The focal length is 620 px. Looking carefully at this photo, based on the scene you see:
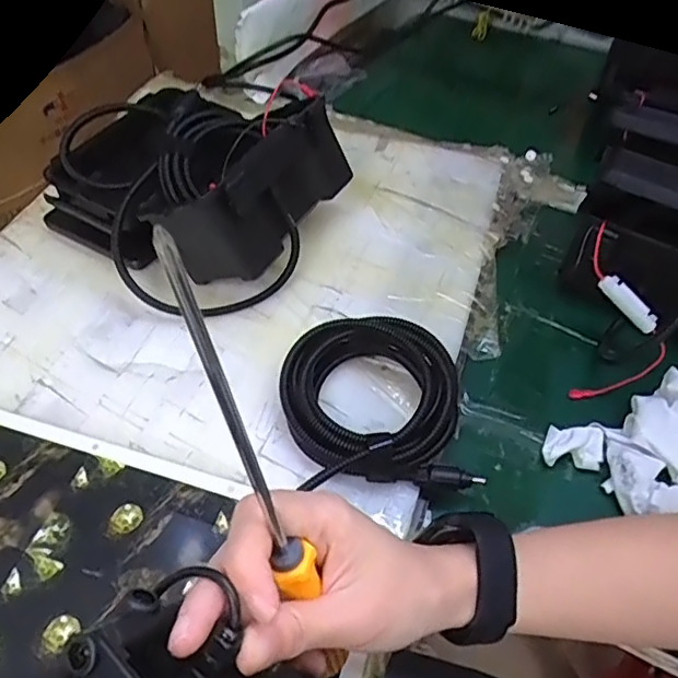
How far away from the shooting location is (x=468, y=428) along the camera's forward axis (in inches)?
18.61

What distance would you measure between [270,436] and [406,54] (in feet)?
2.634

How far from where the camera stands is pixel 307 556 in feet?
0.825

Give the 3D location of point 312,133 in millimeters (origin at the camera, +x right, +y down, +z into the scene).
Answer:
(-23, -173, 524)

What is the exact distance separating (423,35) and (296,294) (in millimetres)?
738

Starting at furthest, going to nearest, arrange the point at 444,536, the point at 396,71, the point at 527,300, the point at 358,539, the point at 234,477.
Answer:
the point at 396,71
the point at 527,300
the point at 234,477
the point at 444,536
the point at 358,539

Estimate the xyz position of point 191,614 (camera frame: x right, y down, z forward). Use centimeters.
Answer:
(-5.2, 9.7, 21.8)

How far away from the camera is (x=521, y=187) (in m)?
0.657

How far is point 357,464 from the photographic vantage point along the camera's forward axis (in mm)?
415

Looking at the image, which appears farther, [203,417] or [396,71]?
[396,71]

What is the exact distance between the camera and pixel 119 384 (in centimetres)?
47.3

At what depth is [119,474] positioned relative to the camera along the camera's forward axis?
42.3 centimetres

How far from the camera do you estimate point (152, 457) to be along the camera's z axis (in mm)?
433

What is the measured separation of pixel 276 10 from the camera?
0.715 meters

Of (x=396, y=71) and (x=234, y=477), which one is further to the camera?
(x=396, y=71)

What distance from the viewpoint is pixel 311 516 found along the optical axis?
10.09 inches

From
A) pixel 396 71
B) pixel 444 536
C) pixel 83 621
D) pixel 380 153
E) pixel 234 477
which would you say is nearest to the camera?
pixel 444 536

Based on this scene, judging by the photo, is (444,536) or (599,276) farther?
(599,276)

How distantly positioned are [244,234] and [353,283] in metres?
0.116

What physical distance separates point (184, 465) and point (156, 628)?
212 mm

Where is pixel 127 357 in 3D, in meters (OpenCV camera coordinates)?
(-0.167, 0.014, 0.490)

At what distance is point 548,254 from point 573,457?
0.739ft

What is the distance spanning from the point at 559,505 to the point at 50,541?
34.1 cm
